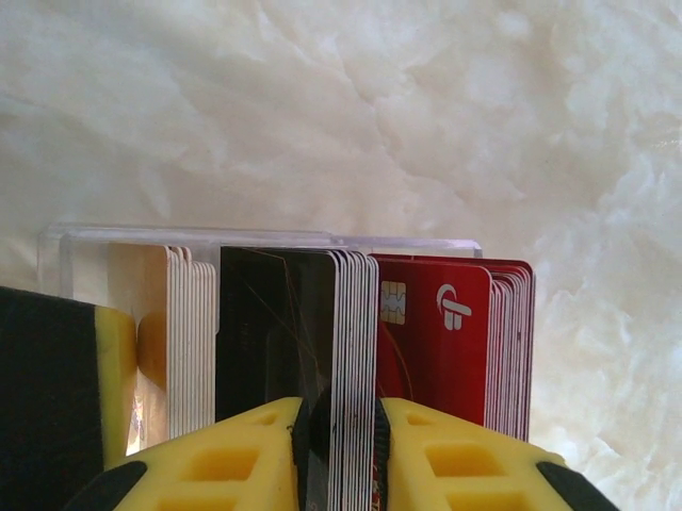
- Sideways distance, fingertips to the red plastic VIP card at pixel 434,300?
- Right: 0.9 inches
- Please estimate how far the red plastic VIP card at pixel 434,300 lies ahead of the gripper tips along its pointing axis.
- 0.7 inches
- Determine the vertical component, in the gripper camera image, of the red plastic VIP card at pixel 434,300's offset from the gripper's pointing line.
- Up: 0.8 inches
